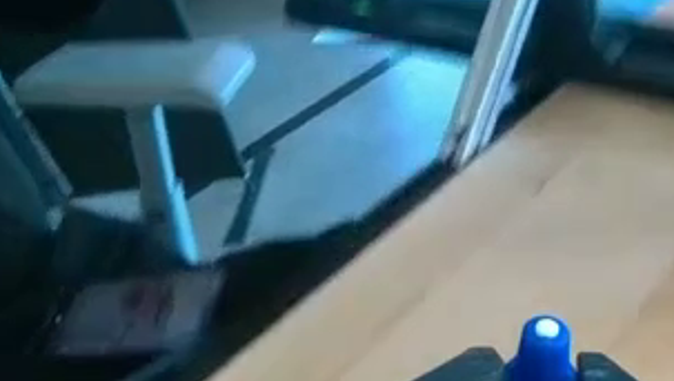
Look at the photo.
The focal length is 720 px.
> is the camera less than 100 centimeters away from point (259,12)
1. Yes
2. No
2. No
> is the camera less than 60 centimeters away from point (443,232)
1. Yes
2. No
1. Yes
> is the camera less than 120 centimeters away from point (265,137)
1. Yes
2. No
2. No
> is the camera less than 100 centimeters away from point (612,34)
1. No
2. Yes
2. Yes
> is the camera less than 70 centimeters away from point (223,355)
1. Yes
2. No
1. Yes
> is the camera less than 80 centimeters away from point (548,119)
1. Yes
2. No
1. Yes
